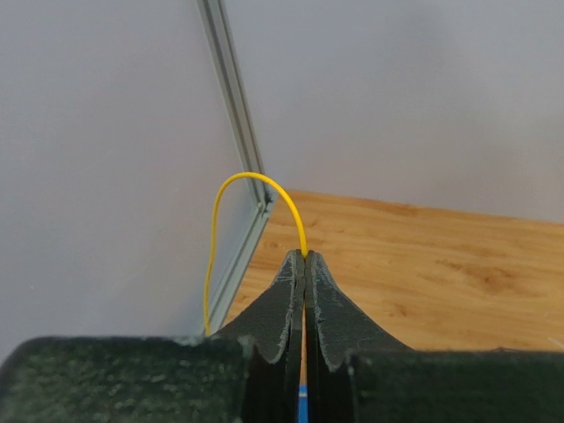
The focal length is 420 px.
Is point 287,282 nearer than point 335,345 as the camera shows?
No

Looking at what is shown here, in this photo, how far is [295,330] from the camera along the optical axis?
3.25 inches

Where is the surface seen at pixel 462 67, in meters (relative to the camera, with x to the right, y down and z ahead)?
(0.265, -0.212, 0.591)

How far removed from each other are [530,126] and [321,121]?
342mm

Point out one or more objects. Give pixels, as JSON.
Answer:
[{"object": "thin yellow cable", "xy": [248, 174]}]

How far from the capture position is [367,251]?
770 millimetres

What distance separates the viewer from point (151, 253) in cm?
60.5

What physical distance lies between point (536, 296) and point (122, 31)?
0.71 m

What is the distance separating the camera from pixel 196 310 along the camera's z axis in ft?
2.47

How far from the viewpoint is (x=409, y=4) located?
0.55 meters

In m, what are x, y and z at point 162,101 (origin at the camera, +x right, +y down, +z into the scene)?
(-0.163, -0.150, 0.578)

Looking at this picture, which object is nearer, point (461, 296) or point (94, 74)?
point (94, 74)

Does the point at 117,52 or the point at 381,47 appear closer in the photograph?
the point at 117,52

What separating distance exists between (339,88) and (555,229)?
1.570 feet

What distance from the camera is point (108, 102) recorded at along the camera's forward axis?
19.16 inches

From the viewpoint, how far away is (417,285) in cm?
70.5

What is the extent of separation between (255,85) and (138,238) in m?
0.34

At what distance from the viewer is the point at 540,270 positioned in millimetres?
685
